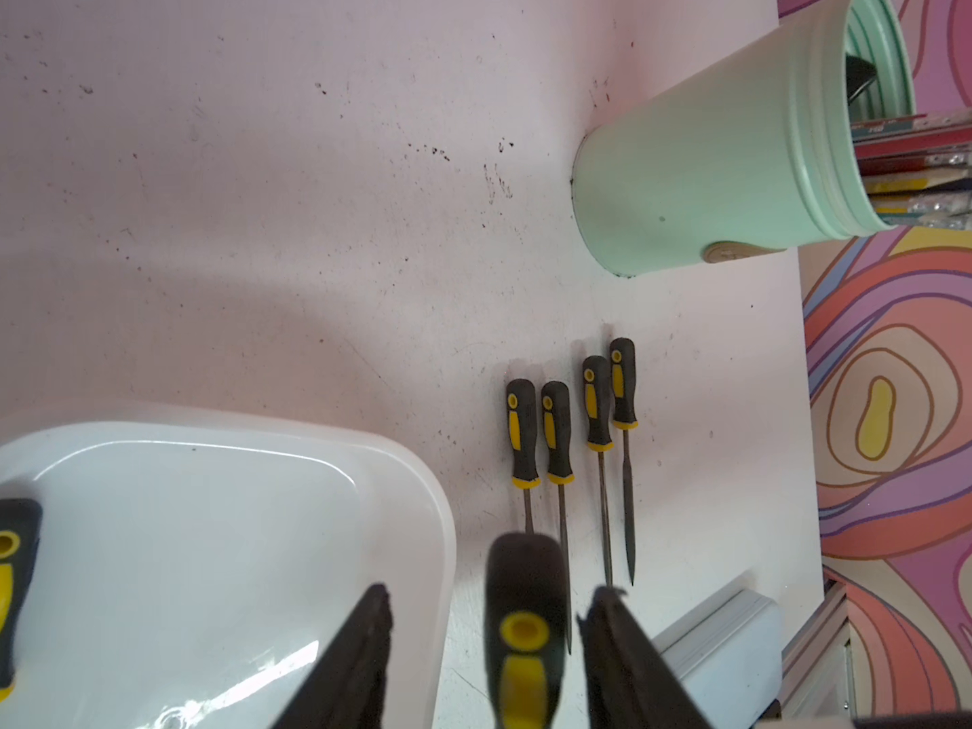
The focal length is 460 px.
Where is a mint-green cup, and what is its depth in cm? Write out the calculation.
Location: (722, 172)
Endpoints: (708, 68), (805, 243)
Size in the image = √((805 − 708)² + (243 − 68)²) = 200 px
Physical size ≈ 10.1 cm
Distance = focal length × physical size / size in the image = 460 × 10.1 / 200 = 23.2 cm
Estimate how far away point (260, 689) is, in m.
0.202
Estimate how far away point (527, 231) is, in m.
0.295
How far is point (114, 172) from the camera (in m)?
0.178
